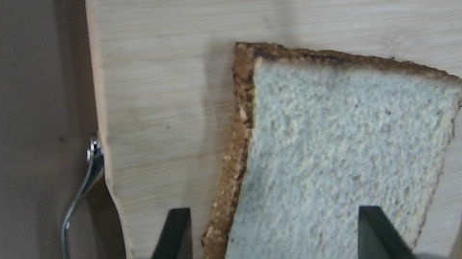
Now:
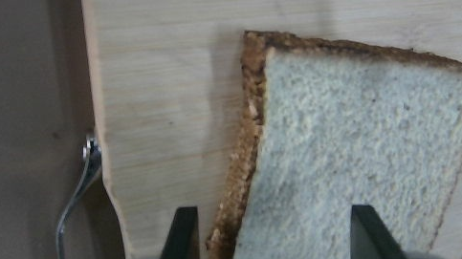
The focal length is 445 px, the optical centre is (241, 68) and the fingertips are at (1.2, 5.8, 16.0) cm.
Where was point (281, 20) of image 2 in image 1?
[270, 32]
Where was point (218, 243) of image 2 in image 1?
[212, 239]
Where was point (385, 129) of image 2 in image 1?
[368, 132]
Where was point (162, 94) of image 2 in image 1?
[159, 100]
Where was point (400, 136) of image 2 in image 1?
[382, 139]
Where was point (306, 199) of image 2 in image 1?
[294, 197]
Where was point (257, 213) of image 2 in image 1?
[248, 211]
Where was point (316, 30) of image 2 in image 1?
[302, 41]
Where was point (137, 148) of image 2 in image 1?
[137, 150]
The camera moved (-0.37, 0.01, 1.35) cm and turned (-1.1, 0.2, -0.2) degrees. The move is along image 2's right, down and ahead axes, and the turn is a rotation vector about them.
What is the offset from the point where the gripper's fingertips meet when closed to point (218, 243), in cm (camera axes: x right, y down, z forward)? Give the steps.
Match in image 1: (212, 239)
Lens distortion: small
With the camera's turn undone = (212, 239) rotated by (1.1, -0.2, 0.2) degrees = (210, 229)
Parallax in y = 229 - 243 = -14 px
Pixels from centre = 229 - 68 = 161 px
Depth = (focal length * move down - pixels from centre * move ahead) / parallax = (445 * 0.01 - 161 * 1.35) / (-14) = (4.45 - 217.35) / (-14) = -212.9 / (-14) = 15.2 cm
Right of the camera = (x - centre x) * depth / focal length = (218 - 241) * 15.2 / 445 = -0.8 cm
Down from the camera = (y - centre y) * depth / focal length = (243 - 68) * 15.2 / 445 = 6.0 cm
From the fingertips = (right, down, depth) - fingertips = (-0.8, 6.0, 15.2) - (1.2, 5.8, 16.0) = (-2.0, 0.2, -0.8) cm
Would closing now pinch that exact spot? yes
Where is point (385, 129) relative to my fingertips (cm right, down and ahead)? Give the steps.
Match in image 1: (368, 132)
Lens distortion: small
With the camera's turn undone = (368, 132) rotated by (1.1, -0.2, 0.2) degrees = (366, 124)
Parallax in x = 366 - 385 = -19 px
Pixels from centre = 366 - 241 = 125 px
Depth = (focal length * move right - pixels from centre * move ahead) / parallax = (445 * (-0.37) - 125 * 1.35) / (-19) = (-164.65 - 168.75) / (-19) = -333.4 / (-19) = 17.5 cm
Right of the camera = (x - centre x) * depth / focal length = (385 - 241) * 17.5 / 445 = 5.7 cm
Down from the camera = (y - centre y) * depth / focal length = (129 - 68) * 17.5 / 445 = 2.4 cm
From the fingertips = (right, down, depth) - fingertips = (5.7, 2.4, 17.5) - (1.2, 5.8, 16.0) = (4.5, -3.4, 1.5) cm
Would closing now pinch that exact spot? no
